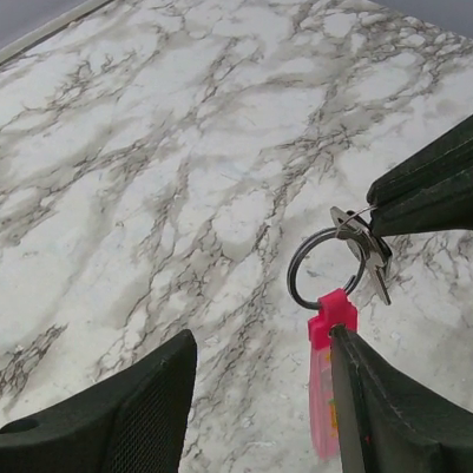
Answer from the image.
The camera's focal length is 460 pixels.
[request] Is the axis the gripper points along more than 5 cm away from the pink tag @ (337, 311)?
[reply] No.
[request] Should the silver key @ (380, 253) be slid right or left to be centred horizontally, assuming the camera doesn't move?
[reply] Left.
